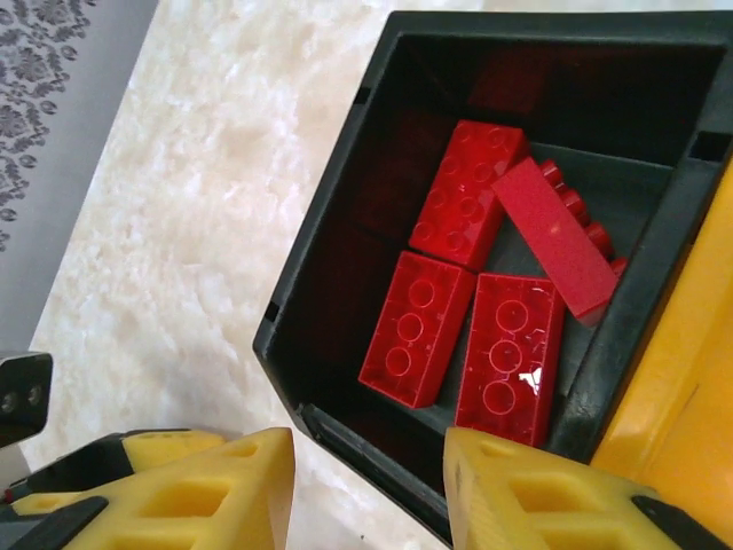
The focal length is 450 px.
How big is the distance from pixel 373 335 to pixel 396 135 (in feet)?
0.287

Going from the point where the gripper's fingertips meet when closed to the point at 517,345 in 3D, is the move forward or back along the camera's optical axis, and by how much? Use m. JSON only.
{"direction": "forward", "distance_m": 0.081}

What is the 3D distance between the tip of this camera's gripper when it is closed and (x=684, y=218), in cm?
9.0

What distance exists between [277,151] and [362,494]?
22.2 cm

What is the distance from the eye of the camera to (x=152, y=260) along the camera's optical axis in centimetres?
37.3

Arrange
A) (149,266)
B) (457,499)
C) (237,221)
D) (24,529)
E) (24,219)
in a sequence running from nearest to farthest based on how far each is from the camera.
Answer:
1. (457,499)
2. (24,529)
3. (237,221)
4. (149,266)
5. (24,219)

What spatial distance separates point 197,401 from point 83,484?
0.080 meters

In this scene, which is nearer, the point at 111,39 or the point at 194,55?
the point at 194,55

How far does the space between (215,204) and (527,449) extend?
309mm

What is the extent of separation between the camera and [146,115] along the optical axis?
42.7 centimetres

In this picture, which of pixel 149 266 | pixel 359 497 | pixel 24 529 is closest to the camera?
pixel 24 529

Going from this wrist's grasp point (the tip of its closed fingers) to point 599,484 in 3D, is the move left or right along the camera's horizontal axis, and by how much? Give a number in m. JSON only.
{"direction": "right", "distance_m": 0.034}

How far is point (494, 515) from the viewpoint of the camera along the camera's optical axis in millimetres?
61

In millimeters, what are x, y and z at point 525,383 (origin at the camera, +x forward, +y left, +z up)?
(170, -60, -39)

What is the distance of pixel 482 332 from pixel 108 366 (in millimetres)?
338

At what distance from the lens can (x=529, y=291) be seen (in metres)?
0.174

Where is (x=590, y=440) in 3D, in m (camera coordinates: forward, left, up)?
(0.107, -0.054, -0.038)

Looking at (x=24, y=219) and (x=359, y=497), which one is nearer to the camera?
(x=359, y=497)

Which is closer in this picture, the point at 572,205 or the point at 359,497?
the point at 572,205

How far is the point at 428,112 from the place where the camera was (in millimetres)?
189

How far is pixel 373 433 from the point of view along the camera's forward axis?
190mm

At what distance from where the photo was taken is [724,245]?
0.326ft

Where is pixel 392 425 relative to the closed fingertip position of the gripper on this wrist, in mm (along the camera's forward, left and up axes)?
(113, -11, -32)

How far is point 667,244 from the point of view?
0.106 meters

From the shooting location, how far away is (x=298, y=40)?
321 mm

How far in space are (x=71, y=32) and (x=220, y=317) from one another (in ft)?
1.207

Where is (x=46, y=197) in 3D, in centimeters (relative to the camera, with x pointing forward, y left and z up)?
(47.7, 34.3, 8.8)
